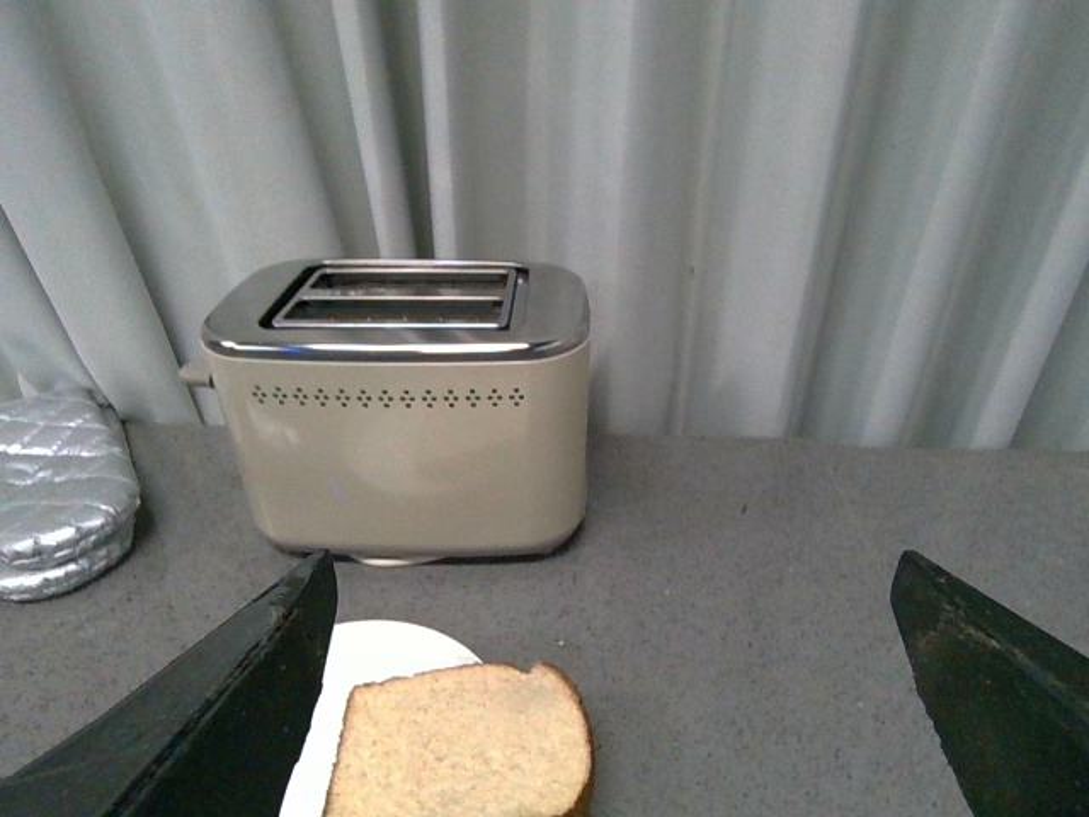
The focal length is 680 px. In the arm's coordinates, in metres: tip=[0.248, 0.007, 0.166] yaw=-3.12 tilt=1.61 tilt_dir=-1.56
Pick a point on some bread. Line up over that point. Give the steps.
Bread: at (478, 739)
Going straight down, the gripper lands: below the picture
Gap right in the picture ≈ -0.050 m
Gap up in the picture ≈ 0.152 m
Picture right, in the arm's axes = (cos(yaw), sin(yaw)) = (cos(-3.12), sin(-3.12)) = (-1.000, -0.022)
Picture up, in the arm's axes = (-sin(yaw), cos(yaw)) = (0.022, -1.000)
Move = gap right × picture right + gap up × picture up = -0.050 × (-1.000, -0.022) + 0.152 × (0.022, -1.000) = (0.053, -0.151) m
Goal = tip + move = (0.248, 0.007) + (0.053, -0.151) = (0.301, -0.144) m
Length of the move = √(0.053² + (-0.151)²) = 0.160 m
Already lined up (within 0.02 m)? 0.160 ≥ 0.02, so no
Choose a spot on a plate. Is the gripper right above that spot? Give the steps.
Plate: at (368, 651)
Going straight down, the gripper lands: below the picture
Gap right in the picture ≈ -0.125 m
Gap up in the picture ≈ 0.226 m
Picture right, in the arm's axes = (cos(yaw), sin(yaw)) = (cos(-3.12), sin(-3.12)) = (-1.000, -0.022)
Picture up, in the arm's axes = (-sin(yaw), cos(yaw)) = (0.022, -1.000)
Move = gap right × picture right + gap up × picture up = -0.125 × (-1.000, -0.022) + 0.226 × (0.022, -1.000) = (0.130, -0.223) m
Goal = tip + move = (0.248, 0.007) + (0.130, -0.223) = (0.378, -0.216) m
Length of the move = √(0.130² + (-0.223)²) = 0.258 m
Lined up (within 0.02 m)? 0.258 ≥ 0.02, so no
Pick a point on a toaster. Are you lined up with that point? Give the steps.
Toaster: at (402, 399)
Going straight down, the gripper lands: below the picture
Gap right in the picture ≈ -0.100 m
Gap up in the picture ≈ 0.297 m
Picture right, in the arm's axes = (cos(yaw), sin(yaw)) = (cos(-3.12), sin(-3.12)) = (-1.000, -0.022)
Picture up, in the arm's axes = (-sin(yaw), cos(yaw)) = (0.022, -1.000)
Move = gap right × picture right + gap up × picture up = -0.100 × (-1.000, -0.022) + 0.297 × (0.022, -1.000) = (0.107, -0.295) m
Goal = tip + move = (0.248, 0.007) + (0.107, -0.295) = (0.355, -0.288) m
Length of the move = √(0.107² + (-0.295)²) = 0.314 m
Lined up (within 0.02 m)? 0.314 ≥ 0.02, so no
